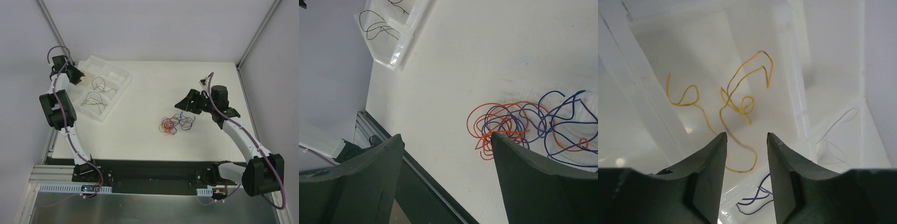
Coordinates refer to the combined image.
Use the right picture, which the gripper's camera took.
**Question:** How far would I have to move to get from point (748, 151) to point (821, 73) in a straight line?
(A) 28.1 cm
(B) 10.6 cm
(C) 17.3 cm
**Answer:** (C)

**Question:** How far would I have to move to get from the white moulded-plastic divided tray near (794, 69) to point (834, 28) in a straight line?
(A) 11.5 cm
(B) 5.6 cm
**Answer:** (A)

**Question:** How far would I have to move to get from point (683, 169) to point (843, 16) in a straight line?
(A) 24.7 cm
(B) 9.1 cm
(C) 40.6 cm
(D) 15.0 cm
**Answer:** (A)

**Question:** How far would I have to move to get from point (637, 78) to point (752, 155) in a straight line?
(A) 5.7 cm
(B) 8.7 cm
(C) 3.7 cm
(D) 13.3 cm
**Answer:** (D)

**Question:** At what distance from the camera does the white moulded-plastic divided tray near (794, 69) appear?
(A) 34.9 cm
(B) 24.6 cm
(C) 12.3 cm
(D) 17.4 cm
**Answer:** (D)

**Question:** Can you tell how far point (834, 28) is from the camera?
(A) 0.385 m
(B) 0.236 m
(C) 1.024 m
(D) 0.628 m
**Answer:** (B)

